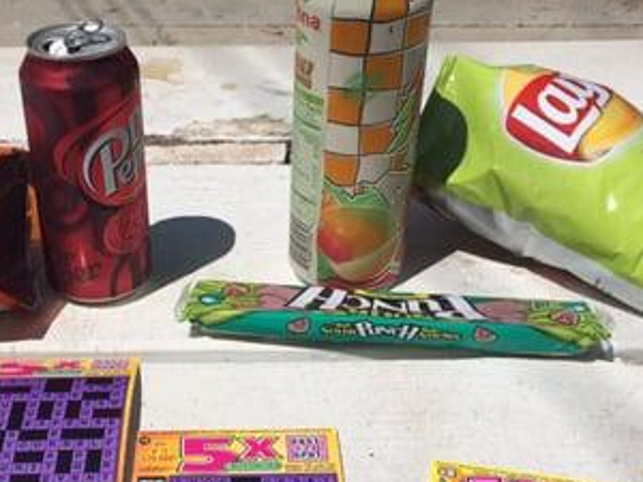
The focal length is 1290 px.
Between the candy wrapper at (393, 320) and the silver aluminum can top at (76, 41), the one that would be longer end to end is the candy wrapper.
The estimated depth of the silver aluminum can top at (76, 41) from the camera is 699 mm.
